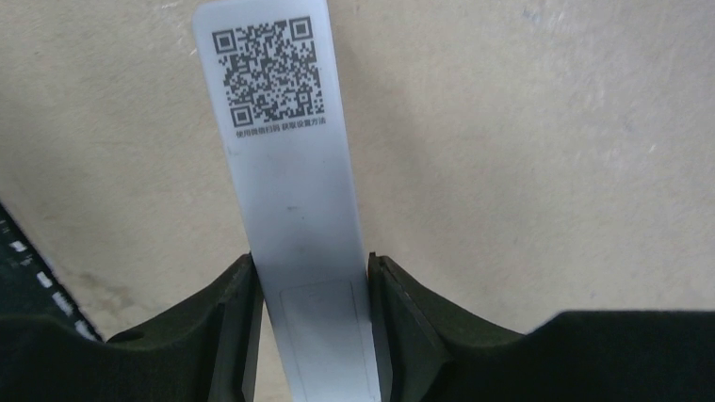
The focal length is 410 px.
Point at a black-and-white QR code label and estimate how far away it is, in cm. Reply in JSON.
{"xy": [267, 51], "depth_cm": 10.5}
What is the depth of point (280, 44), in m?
0.105
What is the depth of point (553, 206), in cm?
16.1
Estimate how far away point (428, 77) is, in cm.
15.1
